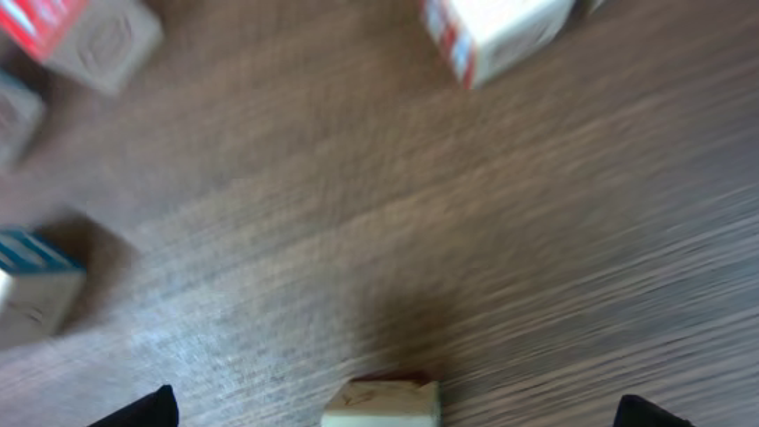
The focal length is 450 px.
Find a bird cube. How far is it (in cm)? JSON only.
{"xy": [18, 279], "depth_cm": 13.6}
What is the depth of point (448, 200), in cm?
14.7
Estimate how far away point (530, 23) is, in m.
0.123
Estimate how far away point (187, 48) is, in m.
0.159
